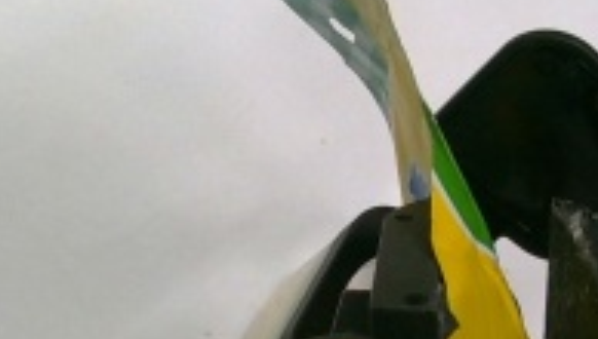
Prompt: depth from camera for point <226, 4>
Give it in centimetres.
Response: ~34.3 cm

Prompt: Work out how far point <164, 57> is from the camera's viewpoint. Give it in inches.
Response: ~12.5 in

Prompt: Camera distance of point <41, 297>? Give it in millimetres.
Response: ~258 mm

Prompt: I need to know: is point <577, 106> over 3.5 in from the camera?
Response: yes

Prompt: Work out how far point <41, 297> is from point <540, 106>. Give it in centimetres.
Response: ~18.7 cm

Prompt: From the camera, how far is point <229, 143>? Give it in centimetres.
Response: ~31.2 cm

